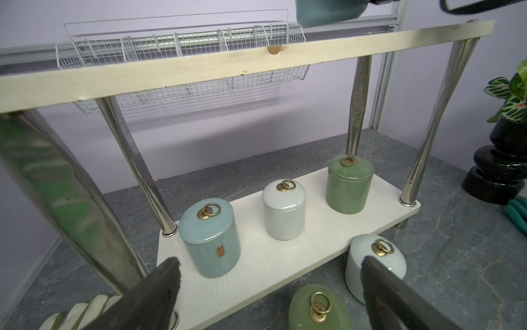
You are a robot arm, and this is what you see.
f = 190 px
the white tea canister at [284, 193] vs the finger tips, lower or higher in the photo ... higher
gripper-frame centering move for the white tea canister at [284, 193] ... 3.1 cm right and 9.2 cm down
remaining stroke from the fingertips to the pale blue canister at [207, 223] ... 13.5 cm
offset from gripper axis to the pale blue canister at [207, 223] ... 8.2 cm left and 10.2 cm down
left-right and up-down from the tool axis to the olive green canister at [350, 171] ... 15.4 cm right and 7.6 cm down
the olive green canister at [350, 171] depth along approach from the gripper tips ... 23.1 cm
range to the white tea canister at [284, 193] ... 30.6 cm
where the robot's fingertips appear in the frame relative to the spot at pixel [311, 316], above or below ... above
